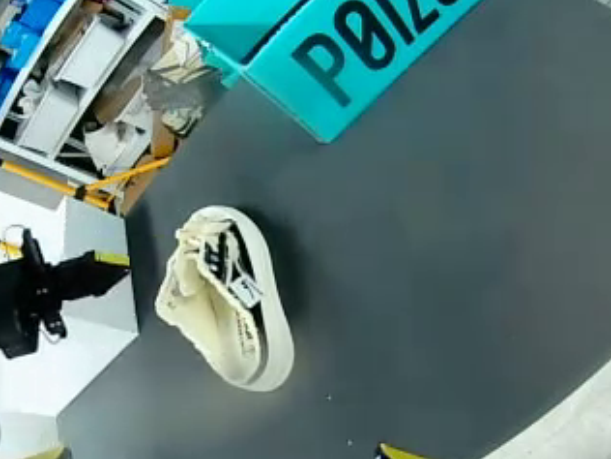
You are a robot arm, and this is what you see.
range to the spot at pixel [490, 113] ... 15.5 inches
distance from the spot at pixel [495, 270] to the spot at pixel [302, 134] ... 12.5 inches
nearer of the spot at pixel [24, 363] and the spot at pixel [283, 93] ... the spot at pixel [283, 93]
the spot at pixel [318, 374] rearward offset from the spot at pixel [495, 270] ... 2.3 inches
